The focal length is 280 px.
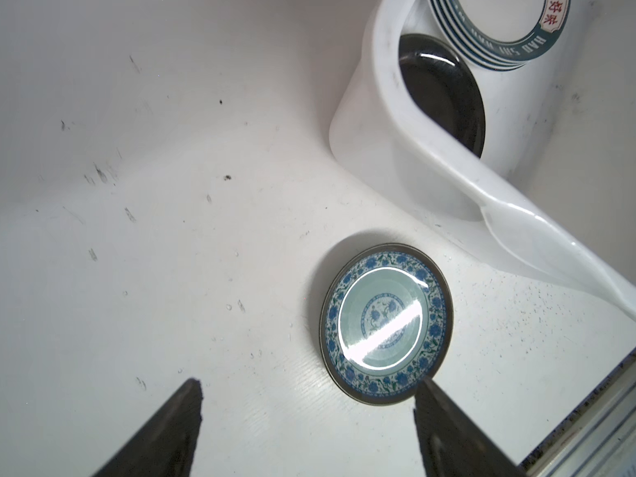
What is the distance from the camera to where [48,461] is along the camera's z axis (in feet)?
0.691

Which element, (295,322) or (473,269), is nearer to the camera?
(295,322)

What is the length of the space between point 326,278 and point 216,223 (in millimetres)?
116

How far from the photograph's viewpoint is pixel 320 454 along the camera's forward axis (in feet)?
0.920

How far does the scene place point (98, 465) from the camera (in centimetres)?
22.1

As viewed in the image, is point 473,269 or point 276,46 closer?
point 276,46

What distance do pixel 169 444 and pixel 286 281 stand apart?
7.56 inches

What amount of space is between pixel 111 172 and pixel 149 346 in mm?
139

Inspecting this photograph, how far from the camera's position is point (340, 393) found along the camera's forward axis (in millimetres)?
286

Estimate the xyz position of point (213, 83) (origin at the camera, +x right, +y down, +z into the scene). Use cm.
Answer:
(-9.3, -12.8, 24.0)

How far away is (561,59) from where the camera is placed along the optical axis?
0.364 m

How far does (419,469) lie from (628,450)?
1.156 feet

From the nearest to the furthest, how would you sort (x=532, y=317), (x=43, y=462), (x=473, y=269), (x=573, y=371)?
(x=43, y=462) < (x=473, y=269) < (x=532, y=317) < (x=573, y=371)

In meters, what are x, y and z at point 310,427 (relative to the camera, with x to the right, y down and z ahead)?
(-0.008, 0.174, 0.276)

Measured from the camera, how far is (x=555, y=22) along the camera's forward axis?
0.316 metres

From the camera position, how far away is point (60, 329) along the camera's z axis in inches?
8.28

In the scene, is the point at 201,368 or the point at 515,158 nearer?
the point at 201,368

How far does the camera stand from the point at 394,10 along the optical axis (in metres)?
0.128

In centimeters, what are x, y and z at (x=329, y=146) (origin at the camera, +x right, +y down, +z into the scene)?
(1.1, -8.6, 27.4)

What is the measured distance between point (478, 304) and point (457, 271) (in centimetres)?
4.8

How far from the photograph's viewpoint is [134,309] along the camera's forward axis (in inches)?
8.89

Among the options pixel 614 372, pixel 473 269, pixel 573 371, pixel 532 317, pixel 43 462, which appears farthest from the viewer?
pixel 614 372

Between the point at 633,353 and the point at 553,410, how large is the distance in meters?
0.171
